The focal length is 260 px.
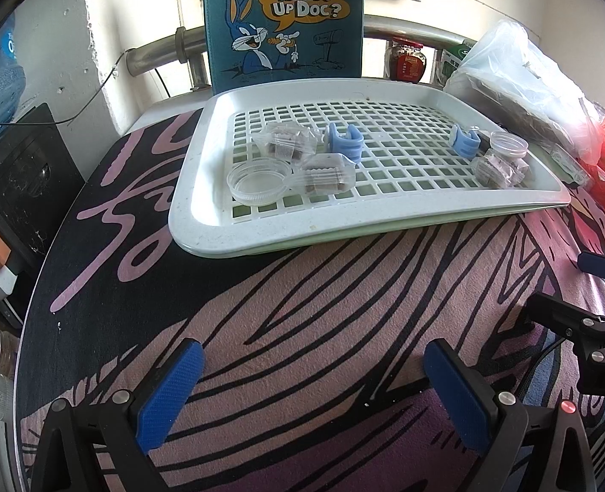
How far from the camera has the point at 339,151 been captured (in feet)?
0.581

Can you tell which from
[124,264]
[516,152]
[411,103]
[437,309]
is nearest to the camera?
[437,309]

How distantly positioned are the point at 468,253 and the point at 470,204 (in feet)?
0.138

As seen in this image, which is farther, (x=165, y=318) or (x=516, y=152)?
(x=516, y=152)

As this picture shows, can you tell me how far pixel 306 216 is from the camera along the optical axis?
0.112 metres

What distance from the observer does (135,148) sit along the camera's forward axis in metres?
0.262

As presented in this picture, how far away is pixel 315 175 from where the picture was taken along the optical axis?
5.50 inches

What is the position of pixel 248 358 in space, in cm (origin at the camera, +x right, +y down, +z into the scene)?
(-2.5, 5.0, 10.8)

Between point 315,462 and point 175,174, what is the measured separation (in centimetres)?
23.1

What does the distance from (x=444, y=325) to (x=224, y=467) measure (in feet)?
0.401

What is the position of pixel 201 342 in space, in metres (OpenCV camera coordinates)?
(-0.049, 0.045, 0.113)

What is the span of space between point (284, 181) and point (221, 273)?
63mm

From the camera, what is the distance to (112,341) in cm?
11.1

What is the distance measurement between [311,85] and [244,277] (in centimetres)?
25.6

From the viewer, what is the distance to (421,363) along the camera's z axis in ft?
0.335

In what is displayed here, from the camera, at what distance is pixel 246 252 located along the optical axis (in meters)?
0.107

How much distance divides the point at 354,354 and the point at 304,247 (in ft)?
0.215

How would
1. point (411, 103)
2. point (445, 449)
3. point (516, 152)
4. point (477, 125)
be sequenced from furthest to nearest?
point (411, 103), point (477, 125), point (516, 152), point (445, 449)

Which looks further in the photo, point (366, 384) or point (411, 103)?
point (411, 103)

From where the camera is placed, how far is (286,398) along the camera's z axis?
9.6cm

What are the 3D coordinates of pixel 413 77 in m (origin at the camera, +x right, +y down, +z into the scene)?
(0.224, -0.355, 0.427)

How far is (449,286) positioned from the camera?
0.128 metres

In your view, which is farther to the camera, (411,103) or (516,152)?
(411,103)
